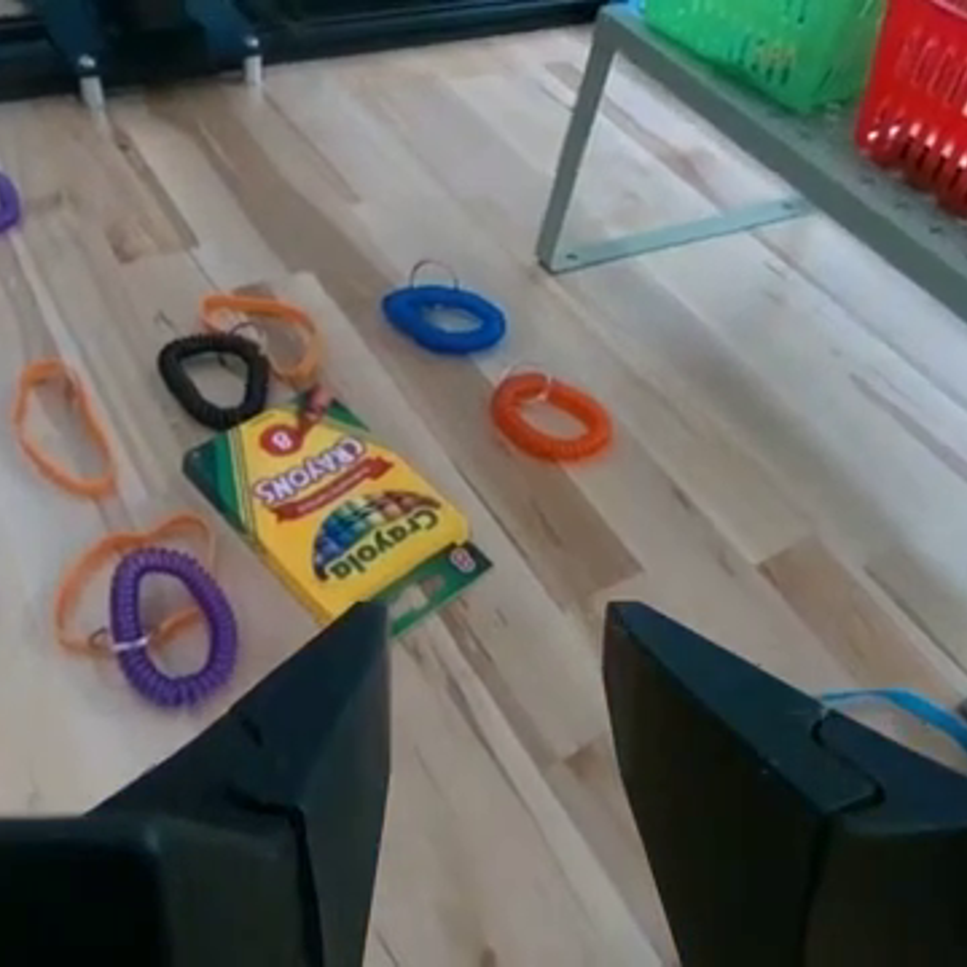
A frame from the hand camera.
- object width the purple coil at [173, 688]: 0.041 m
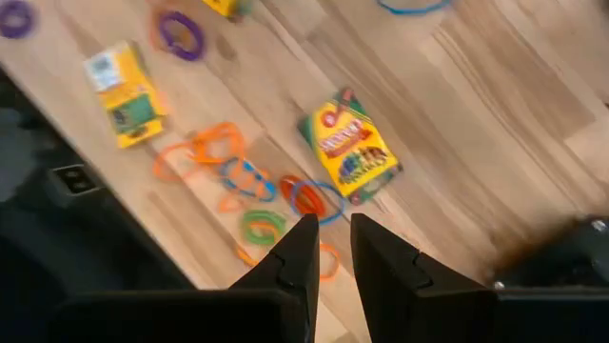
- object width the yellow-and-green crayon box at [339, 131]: 0.068 m
